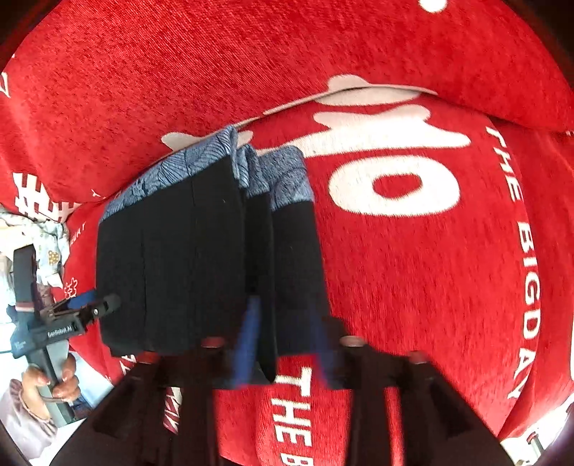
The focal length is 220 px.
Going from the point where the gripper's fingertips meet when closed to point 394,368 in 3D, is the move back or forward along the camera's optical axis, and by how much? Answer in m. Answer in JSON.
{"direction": "back", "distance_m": 0.061}

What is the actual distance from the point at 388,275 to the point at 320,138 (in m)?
0.147

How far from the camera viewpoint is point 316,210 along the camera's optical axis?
7.68 inches

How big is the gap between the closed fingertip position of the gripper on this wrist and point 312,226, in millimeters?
62

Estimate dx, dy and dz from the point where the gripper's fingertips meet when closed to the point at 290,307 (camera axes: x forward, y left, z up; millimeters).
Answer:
(14, -3, -5)

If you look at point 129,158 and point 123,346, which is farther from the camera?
point 129,158

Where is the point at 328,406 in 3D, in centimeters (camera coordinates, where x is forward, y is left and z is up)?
(16.2, -4.2, -15.0)

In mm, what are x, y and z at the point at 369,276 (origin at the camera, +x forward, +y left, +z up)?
(170, -70, -26)

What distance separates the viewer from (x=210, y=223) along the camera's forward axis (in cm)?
15.0

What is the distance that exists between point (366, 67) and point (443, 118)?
0.103 meters

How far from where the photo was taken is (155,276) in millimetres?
170

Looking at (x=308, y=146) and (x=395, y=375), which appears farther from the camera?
(x=308, y=146)

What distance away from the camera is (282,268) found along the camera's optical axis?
149mm

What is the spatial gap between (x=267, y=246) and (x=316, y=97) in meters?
0.180

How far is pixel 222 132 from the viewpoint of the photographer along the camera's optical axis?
0.496ft

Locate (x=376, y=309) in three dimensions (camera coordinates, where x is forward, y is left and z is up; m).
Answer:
(0.163, -0.076, -0.053)

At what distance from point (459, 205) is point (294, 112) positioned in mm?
199

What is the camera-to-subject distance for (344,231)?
0.183m

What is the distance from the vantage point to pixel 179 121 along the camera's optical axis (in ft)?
0.643

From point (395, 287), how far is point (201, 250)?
0.153 meters

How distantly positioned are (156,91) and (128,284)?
195mm

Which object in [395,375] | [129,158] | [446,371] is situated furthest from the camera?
[129,158]

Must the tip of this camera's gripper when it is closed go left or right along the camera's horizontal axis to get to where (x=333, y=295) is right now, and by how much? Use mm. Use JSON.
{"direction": "right", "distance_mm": 40}

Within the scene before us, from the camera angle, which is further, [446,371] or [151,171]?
[151,171]

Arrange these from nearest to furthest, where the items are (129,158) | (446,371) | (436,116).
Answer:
1. (446,371)
2. (436,116)
3. (129,158)

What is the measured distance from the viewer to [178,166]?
164 millimetres

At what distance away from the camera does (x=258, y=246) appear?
14.6 cm
